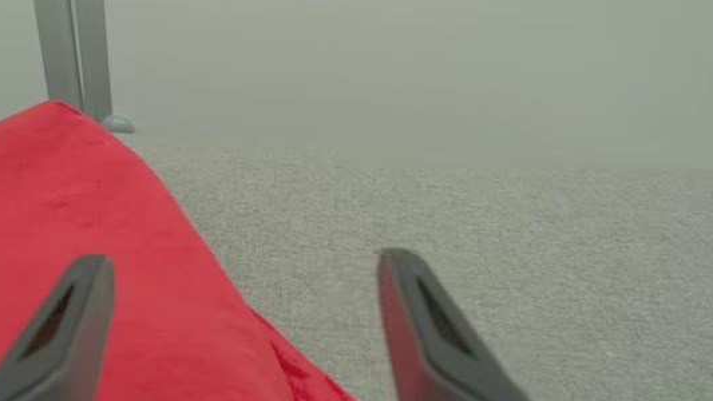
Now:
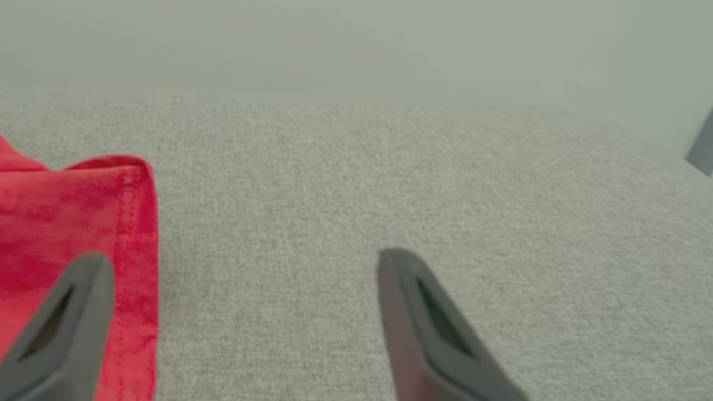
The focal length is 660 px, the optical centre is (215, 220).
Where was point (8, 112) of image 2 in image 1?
[187, 166]
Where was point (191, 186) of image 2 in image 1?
[374, 248]
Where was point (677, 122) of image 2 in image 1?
out of view
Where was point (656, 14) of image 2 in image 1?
out of view
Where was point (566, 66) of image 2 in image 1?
out of view
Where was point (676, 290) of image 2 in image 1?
out of view
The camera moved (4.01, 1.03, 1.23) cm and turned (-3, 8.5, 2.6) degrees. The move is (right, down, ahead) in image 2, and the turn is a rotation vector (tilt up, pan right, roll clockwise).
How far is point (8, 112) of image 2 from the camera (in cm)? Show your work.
Same point in image 1: (187, 166)
Lens distortion: small
Corrected for the turn = (187, 166) rotated by (3, -8.5, -2.6) degrees = (84, 133)
Parallax in x = 84 - 8 = 76 px
Pixels from centre = 84 - 215 = -131 px
Depth = (focal length · move right - pixels from centre · move ahead) / parallax = (660 · 4.01 - (-131) · 1.23) / 76 = (2646.6 - (-161.13)) / 76 = 2807.73 / 76 = 36.9 cm
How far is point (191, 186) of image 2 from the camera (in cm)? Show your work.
Same point in image 1: (374, 248)
Lens distortion: small
Corrected for the turn = (374, 248) rotated by (3, -8.5, -2.6) degrees = (274, 208)
Parallax in x = 274 - 191 = 83 px
Pixels from centre = 274 - 215 = 59 px
Depth = (focal length · move right - pixels from centre · move ahead) / parallax = (660 · 4.01 - 59 · 1.23) / 83 = (2646.6 - 72.57) / 83 = 2574.03 / 83 = 31.0 cm
